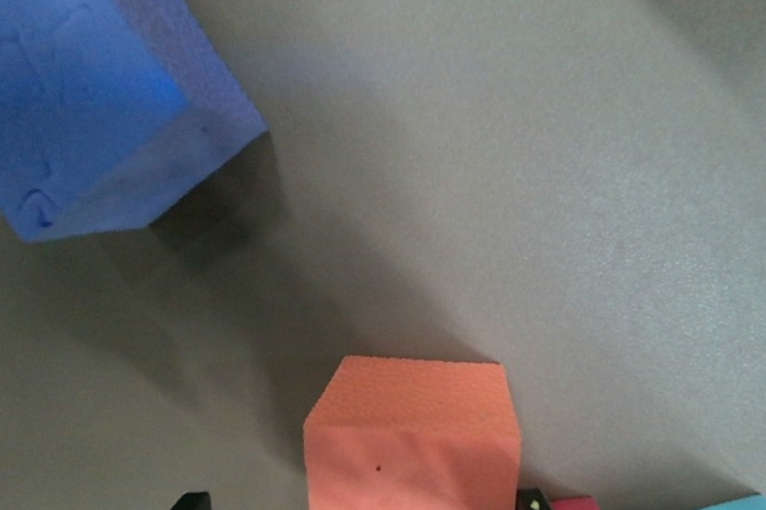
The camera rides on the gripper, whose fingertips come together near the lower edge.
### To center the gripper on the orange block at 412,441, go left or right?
Right

